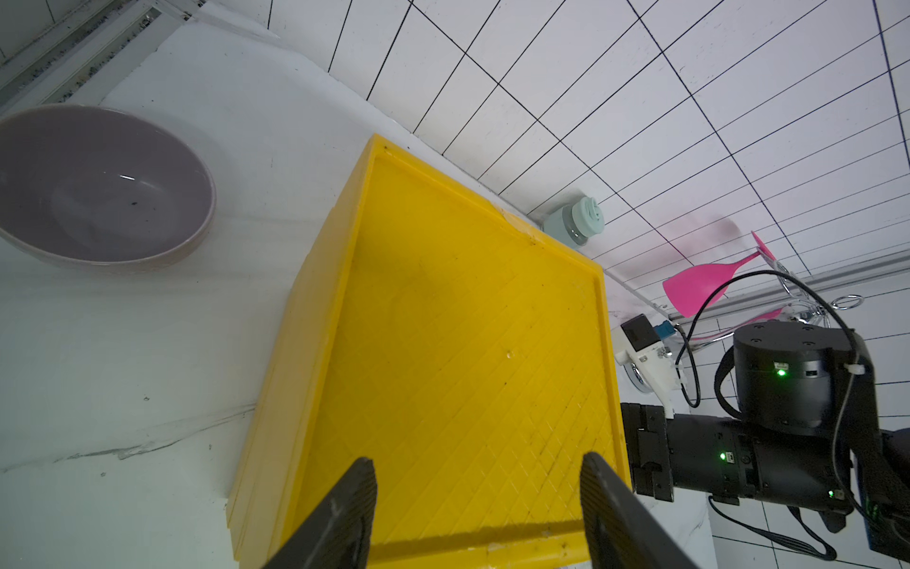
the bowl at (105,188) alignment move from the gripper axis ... Left 29.1 cm / up 3.8 cm.
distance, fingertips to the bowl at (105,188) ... 35.3 cm.
